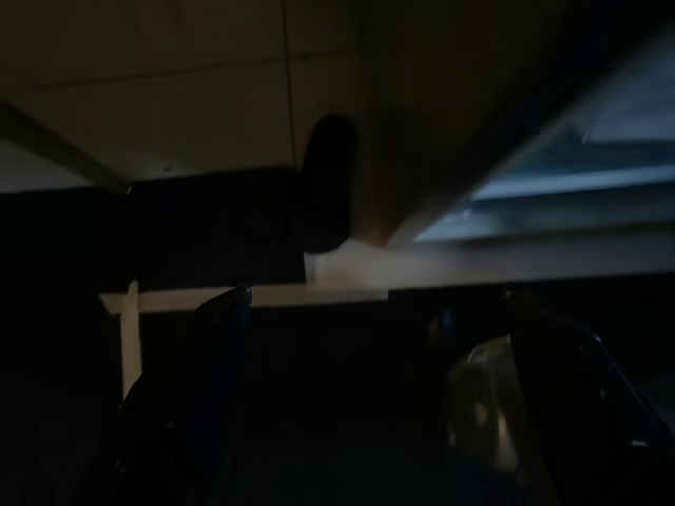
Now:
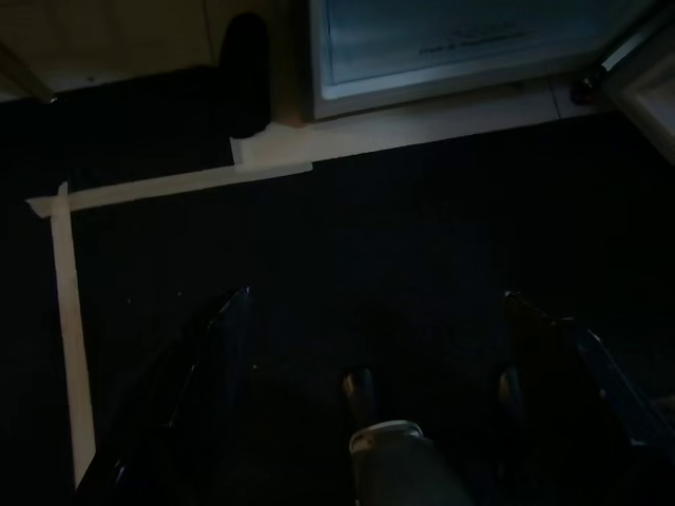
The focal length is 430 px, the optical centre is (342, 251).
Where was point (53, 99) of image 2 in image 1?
[129, 189]
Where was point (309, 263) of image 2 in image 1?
[372, 396]
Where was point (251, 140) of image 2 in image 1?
[326, 257]
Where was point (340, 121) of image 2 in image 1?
[423, 246]
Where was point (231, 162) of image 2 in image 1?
[303, 280]
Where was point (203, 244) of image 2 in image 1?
[267, 362]
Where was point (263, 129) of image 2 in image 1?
[339, 245]
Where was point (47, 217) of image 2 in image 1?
[117, 315]
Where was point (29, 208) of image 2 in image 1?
[100, 303]
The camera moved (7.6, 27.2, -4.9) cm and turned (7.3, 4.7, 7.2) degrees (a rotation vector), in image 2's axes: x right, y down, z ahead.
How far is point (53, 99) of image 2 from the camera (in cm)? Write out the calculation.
In image 1: (129, 189)
Lens distortion: small
With the camera's turn undone = (129, 189) rotated by (-7.3, -4.7, -7.2) degrees = (82, 273)
Shift in y = 273 - 99 = 174 px
Pixels from centre = 273 - 251 = 22 px
Depth = (focal length * move down - pixels from centre * move ahead) / shift = (430 * 27.2 - 22 * (-4.9)) / 174 = (11696 - (-107.8)) / 174 = 11803.8 / 174 = 67.8 cm
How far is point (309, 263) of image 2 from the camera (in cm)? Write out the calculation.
In image 1: (372, 396)
Lens distortion: small
With the camera's turn undone = (372, 396) rotated by (-7.3, -4.7, -7.2) degrees = (360, 456)
Shift in y = 456 - 263 = 193 px
Pixels from centre = 456 - 251 = 205 px
Depth = (focal length * move down - pixels from centre * move ahead) / shift = (430 * 27.2 - 205 * (-4.9)) / 193 = (11696 - (-1004.5)) / 193 = 12700.5 / 193 = 65.8 cm
